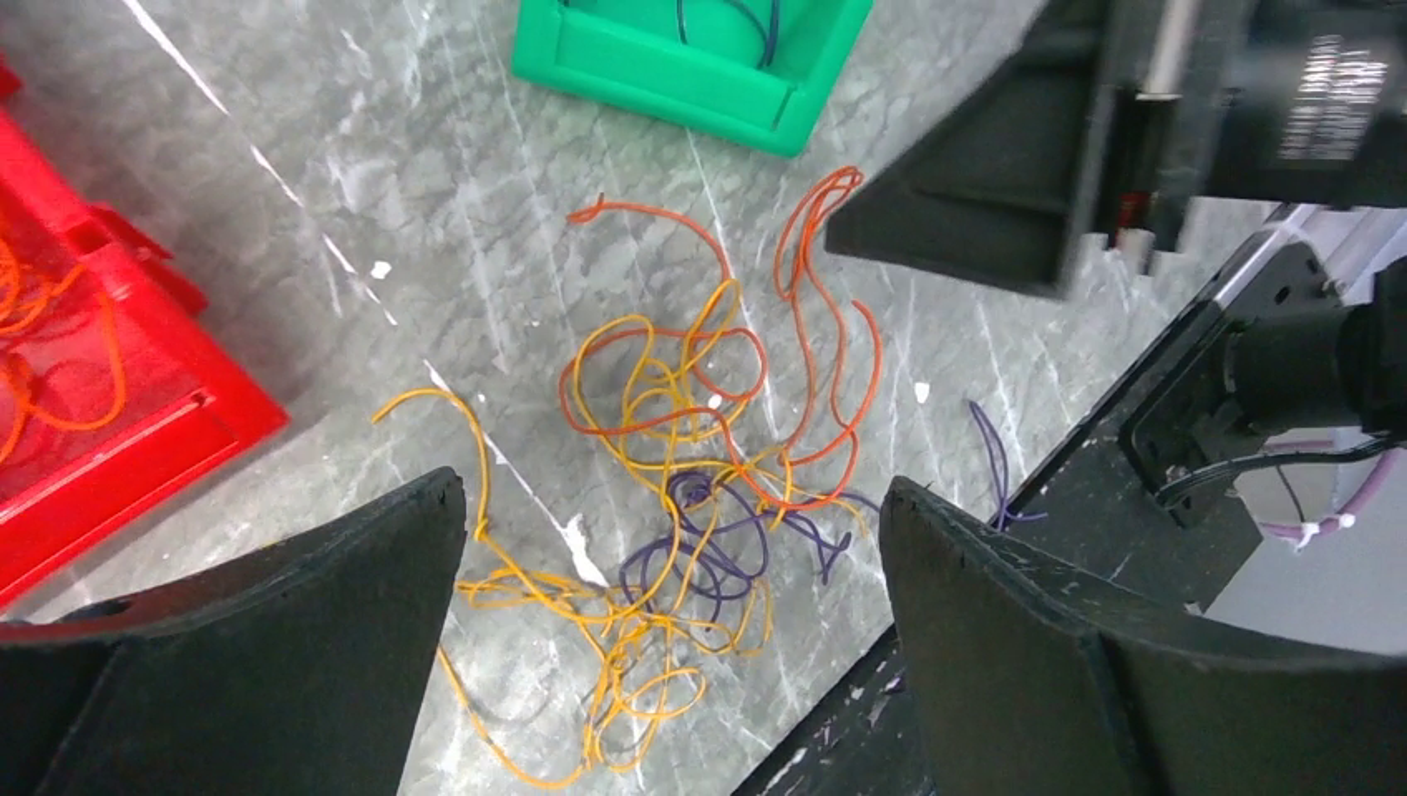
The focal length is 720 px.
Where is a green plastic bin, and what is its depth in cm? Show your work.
Position in the image: (598, 48)
Endpoints: (520, 77), (837, 77)
Size in pixels = 837 - 520 = 317 px
Physical size: about 12.1 cm
Depth = focal length * physical size / size in pixels = 720 * 12.1 / 317 = 27.5 cm
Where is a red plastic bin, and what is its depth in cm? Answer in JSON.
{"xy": [85, 480], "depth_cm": 19.8}
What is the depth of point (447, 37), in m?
0.28
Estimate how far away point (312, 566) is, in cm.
9.2
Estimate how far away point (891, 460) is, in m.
0.34
